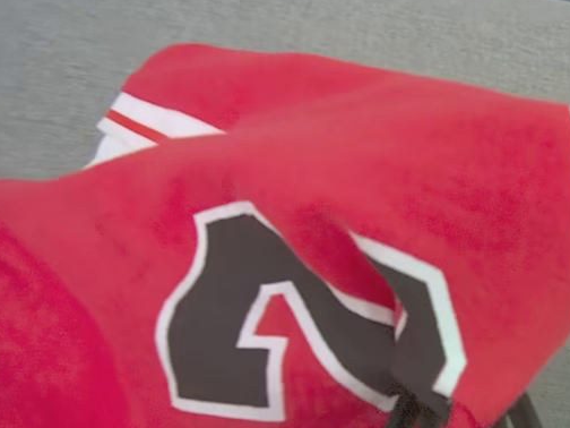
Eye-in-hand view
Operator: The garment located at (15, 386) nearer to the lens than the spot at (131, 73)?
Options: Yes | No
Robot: Yes
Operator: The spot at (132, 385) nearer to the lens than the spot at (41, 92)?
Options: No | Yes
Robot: Yes
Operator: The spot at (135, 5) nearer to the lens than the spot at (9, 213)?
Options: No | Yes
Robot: No
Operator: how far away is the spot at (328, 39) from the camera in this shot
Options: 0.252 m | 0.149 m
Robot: 0.252 m
